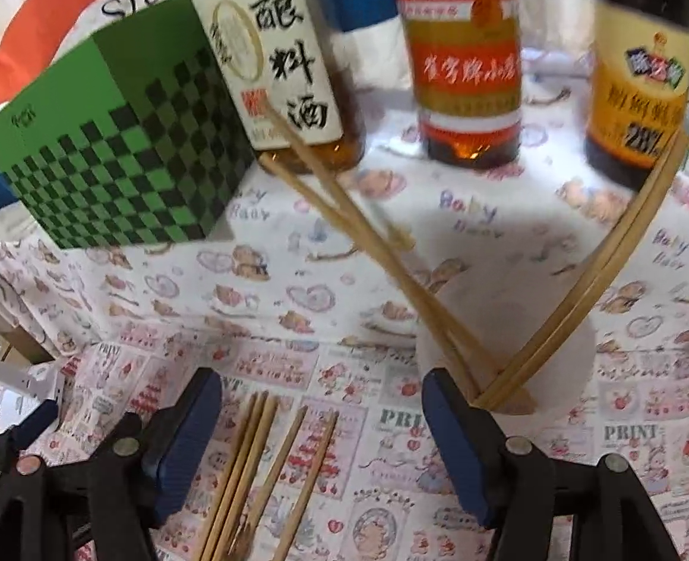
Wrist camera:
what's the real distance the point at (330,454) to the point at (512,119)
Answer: 9.7 inches
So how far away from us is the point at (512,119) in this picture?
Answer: 6.5 inches
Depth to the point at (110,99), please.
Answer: 5.0 inches
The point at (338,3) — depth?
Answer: 6.3 inches
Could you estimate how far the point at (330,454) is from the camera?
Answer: 9.6 inches
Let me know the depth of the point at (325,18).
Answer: 6.1 inches
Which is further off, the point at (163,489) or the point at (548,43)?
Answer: The point at (548,43)
